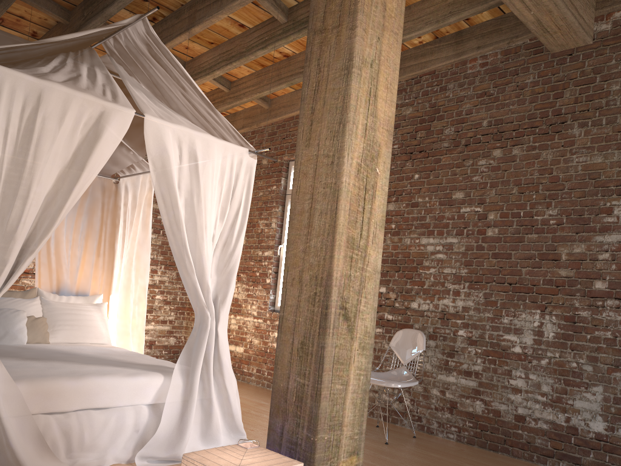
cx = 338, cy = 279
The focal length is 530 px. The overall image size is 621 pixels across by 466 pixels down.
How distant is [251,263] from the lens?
6.56m

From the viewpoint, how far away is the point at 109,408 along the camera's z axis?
129 inches

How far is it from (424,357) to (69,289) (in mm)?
3357

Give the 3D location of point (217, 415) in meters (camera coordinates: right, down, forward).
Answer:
(-0.80, 0.91, 3.58)

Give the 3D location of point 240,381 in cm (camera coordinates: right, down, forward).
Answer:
(-117, 124, 650)

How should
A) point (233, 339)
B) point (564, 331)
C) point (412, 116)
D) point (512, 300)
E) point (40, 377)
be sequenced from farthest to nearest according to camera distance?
1. point (233, 339)
2. point (412, 116)
3. point (512, 300)
4. point (564, 331)
5. point (40, 377)

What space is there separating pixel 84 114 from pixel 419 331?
3.05m

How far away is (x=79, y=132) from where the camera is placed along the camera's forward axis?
296 centimetres

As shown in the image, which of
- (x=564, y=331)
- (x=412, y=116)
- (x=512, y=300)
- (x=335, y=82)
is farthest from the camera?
(x=412, y=116)

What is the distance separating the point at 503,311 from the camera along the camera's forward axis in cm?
431

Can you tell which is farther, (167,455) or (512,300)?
(512,300)

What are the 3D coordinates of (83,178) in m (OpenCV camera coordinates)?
(-1.39, -0.55, 2.93)

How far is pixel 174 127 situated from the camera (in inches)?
131

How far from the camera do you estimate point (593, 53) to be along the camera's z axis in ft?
13.2

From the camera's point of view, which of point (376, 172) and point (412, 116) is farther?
point (412, 116)

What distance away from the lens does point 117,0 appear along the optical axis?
4.12m

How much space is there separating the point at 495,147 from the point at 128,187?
3.46m

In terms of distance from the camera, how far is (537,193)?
4.21 m

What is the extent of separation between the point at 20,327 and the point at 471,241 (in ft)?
12.4

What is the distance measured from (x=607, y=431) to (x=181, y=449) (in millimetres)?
2861

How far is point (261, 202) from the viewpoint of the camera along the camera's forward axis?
6.55m

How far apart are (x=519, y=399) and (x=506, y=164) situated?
6.23 feet
